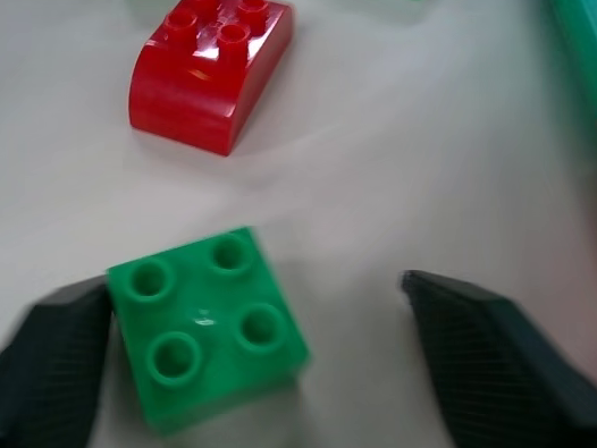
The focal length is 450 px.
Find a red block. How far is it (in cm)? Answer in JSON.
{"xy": [205, 66], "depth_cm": 12.5}
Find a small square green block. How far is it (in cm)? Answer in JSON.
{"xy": [212, 338], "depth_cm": 8.8}
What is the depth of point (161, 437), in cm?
9.4
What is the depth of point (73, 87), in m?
0.147
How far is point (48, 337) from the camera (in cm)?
6.8
